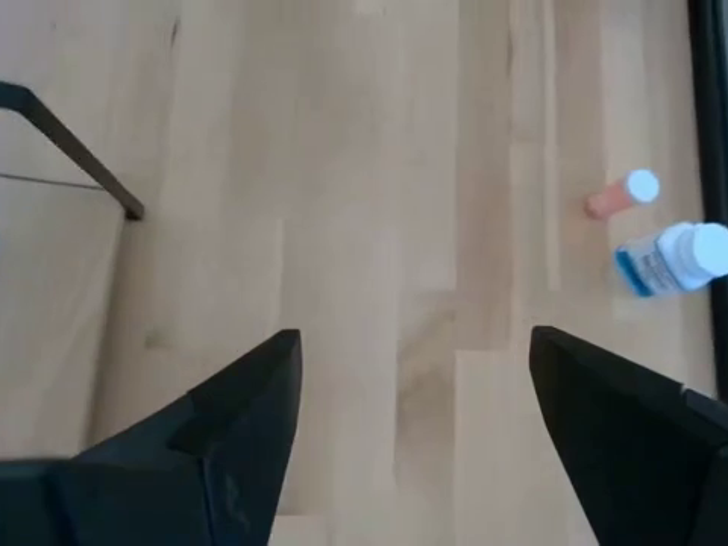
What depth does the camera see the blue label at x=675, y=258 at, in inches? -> 14.4 in from the camera.
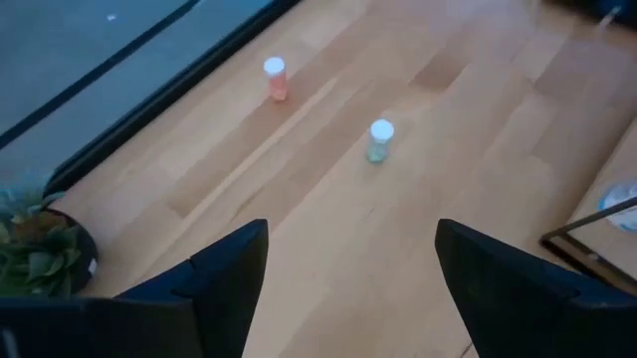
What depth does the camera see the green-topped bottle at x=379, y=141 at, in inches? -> 14.4 in from the camera.
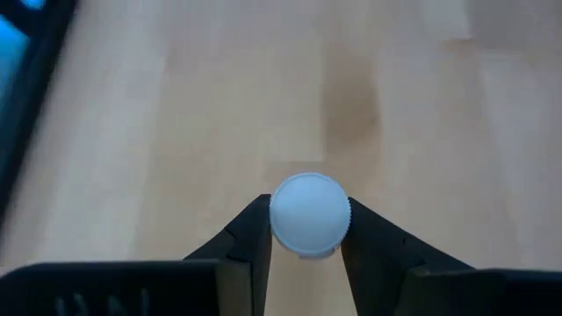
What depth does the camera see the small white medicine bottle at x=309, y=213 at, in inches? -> 3.7 in from the camera.
